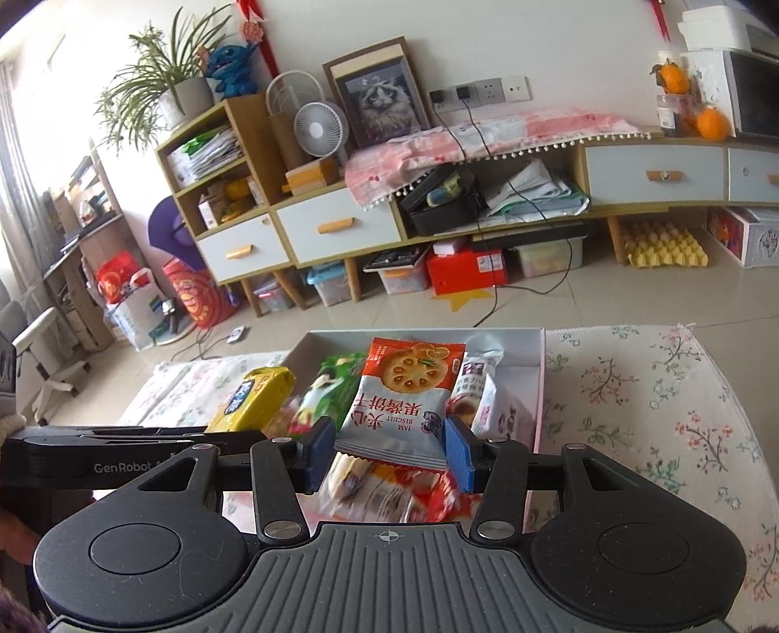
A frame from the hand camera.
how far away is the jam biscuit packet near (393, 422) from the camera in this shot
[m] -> About 0.135 m
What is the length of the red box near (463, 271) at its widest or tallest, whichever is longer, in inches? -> About 8.7 in
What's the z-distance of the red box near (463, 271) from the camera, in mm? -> About 1022 mm
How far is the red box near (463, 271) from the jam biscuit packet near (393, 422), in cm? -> About 93.7 cm
